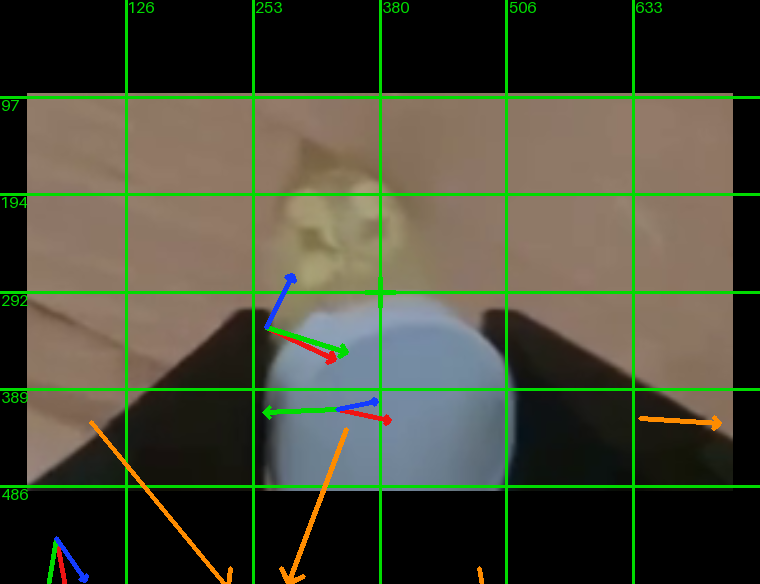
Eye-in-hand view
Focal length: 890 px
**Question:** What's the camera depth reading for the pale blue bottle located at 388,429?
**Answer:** ~8.9 centimetres

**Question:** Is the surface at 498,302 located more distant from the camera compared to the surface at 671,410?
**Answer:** yep

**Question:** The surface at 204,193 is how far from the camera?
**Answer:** ~14.3 centimetres

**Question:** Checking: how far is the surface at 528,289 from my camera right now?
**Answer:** ~16.2 centimetres

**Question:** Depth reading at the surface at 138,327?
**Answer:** ~15.0 centimetres

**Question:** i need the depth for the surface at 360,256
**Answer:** ~15.3 centimetres

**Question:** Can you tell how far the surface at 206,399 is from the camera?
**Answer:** ~8.0 centimetres

